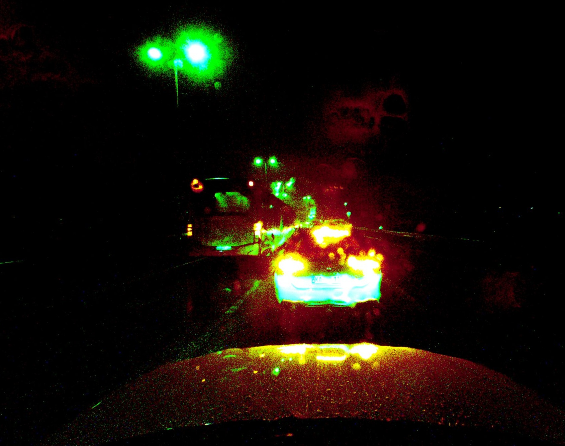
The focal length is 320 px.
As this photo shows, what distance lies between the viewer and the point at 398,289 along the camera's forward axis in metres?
7.03

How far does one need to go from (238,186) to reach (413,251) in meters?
9.13

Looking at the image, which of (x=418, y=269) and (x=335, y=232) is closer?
(x=335, y=232)

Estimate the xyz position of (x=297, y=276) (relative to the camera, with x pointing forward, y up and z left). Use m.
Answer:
(4.84, -0.79, -0.22)

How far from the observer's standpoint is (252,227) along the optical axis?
1110 cm

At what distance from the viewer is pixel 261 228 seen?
11.3 m

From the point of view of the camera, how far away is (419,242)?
1998 centimetres

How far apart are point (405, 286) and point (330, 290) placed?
350 cm

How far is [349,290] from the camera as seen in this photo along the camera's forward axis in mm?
4666

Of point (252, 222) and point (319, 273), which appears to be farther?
point (252, 222)

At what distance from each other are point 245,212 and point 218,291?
8.98 ft

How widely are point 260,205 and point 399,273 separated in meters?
5.04

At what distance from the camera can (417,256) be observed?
13500 millimetres

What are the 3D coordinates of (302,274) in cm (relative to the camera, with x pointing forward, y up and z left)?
(485, -76, -30)

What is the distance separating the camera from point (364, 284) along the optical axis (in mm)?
4702

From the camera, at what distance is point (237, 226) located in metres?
11.1

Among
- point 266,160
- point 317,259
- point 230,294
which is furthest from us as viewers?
point 266,160

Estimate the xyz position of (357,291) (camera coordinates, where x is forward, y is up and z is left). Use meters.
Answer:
(4.62, -0.98, -1.08)

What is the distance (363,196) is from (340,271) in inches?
2780

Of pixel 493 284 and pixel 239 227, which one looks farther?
pixel 239 227

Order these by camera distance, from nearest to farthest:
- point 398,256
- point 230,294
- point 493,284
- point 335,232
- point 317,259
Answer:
point 317,259 → point 335,232 → point 493,284 → point 230,294 → point 398,256

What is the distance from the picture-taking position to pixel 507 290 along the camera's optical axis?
661 cm

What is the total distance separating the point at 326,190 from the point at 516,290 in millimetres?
5026
